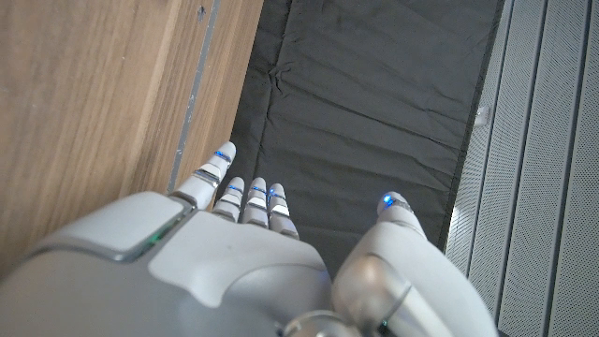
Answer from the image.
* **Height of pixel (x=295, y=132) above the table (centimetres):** 16.4
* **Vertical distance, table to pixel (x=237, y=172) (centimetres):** 2.6
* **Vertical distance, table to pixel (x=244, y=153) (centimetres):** 3.2
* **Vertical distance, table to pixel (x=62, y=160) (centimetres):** 0.0
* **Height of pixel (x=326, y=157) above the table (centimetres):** 27.9
